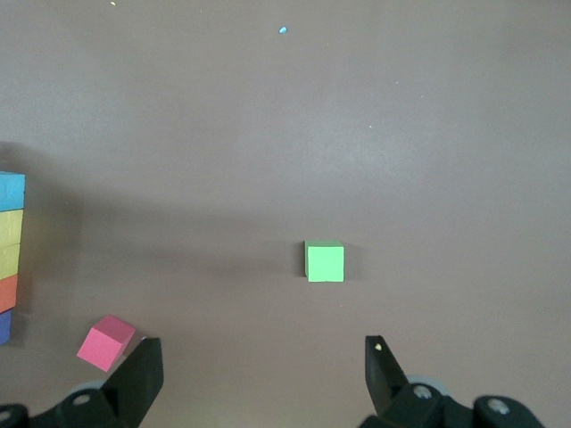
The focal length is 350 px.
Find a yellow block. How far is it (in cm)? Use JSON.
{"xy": [11, 218], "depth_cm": 59.6}
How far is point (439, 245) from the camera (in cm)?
62.5
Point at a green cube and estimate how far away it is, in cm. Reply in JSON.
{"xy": [324, 254], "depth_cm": 56.8}
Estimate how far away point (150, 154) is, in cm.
60.8
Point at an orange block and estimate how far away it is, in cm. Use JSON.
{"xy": [9, 284], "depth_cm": 61.8}
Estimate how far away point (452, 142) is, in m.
0.603
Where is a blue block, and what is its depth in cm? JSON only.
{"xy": [12, 183], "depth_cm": 59.0}
